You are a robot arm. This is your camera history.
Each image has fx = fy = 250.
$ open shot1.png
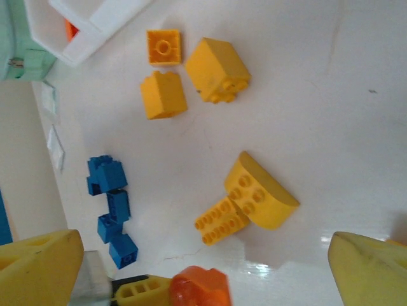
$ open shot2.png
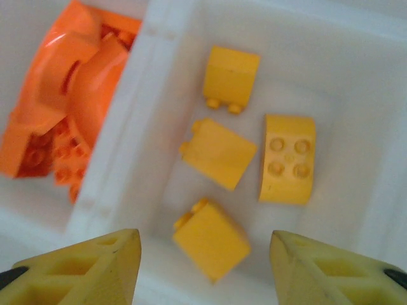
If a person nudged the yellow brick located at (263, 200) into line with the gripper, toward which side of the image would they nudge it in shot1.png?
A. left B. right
A
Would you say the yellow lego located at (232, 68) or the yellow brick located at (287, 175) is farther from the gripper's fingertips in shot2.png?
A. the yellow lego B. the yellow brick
A
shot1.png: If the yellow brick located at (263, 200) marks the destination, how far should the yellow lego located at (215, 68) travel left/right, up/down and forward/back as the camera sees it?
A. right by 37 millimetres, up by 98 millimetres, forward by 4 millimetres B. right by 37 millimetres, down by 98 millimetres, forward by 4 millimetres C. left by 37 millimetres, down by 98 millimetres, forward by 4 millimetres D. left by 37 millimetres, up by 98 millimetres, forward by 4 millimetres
B
